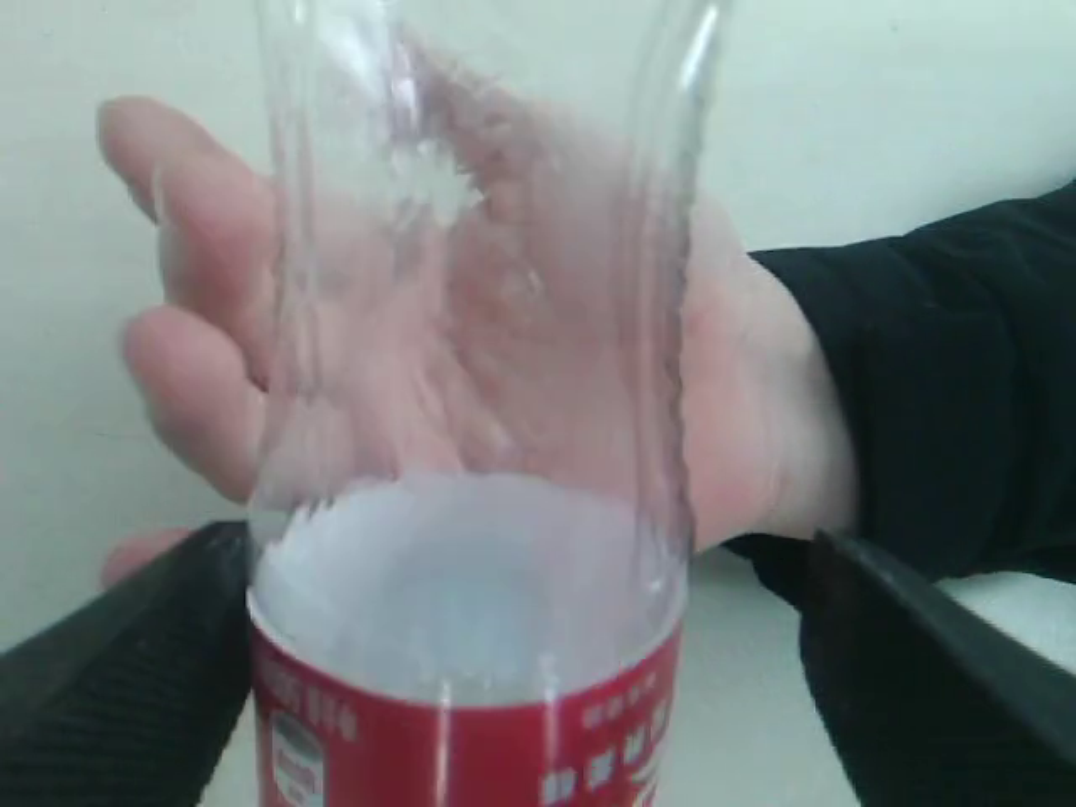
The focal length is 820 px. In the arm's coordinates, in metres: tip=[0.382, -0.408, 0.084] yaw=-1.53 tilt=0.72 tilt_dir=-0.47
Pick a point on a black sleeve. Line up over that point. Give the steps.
Black sleeve: pixel (944, 323)
Spot straight below the gripper: (378, 584)
Error right in the image ≈ 0.106 m
Error up in the image ≈ 0.059 m
Image right, in the arm's axes = (cos(yaw), sin(yaw)) = (cos(-1.53), sin(-1.53)) = (0.041, -0.999)
Image up, in the arm's axes = (-sin(yaw), cos(yaw)) = (0.999, 0.041)
Move = error right × image right + error up × image up = 0.106 × (0.041, -0.999) + 0.059 × (0.999, 0.041) = (0.063, -0.103) m
Goal = tip + move = (0.382, -0.408) + (0.063, -0.103) = (0.445, -0.511) m
Length of the move = √(0.063² + (-0.103)²) = 0.121 m
Lined up to begin with (within 0.02 m)? 0.121 ≥ 0.02, so no
